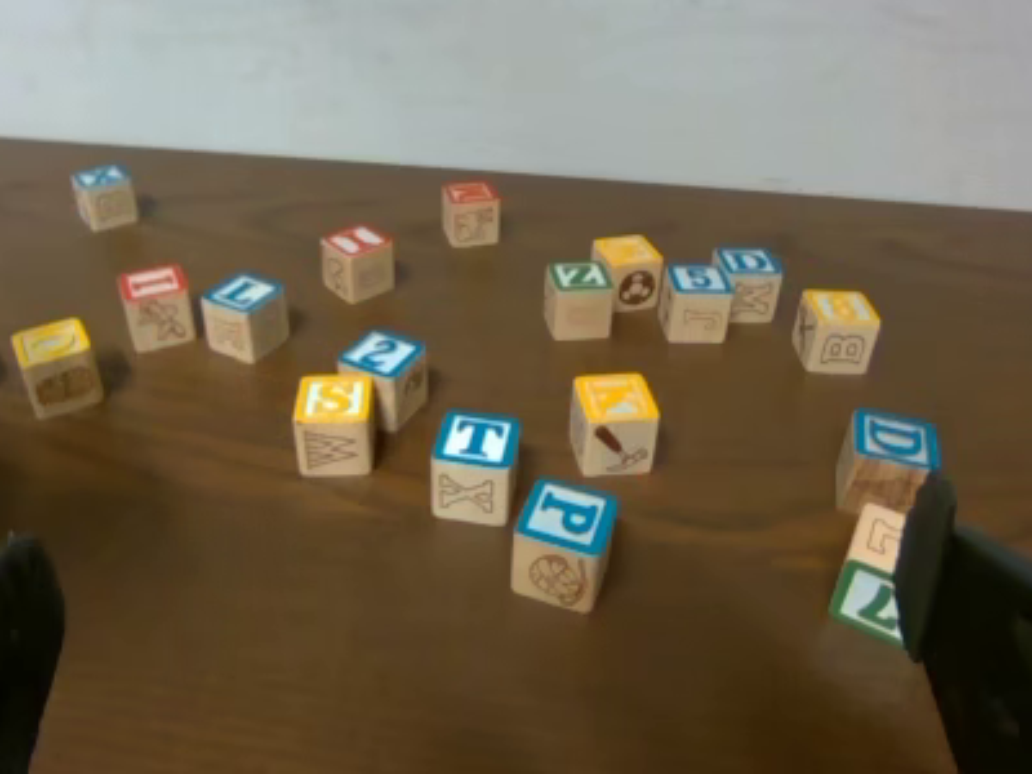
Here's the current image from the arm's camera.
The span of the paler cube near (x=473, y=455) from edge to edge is 3 centimeters.
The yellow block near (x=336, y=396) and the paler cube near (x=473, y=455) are 7 centimeters apart.
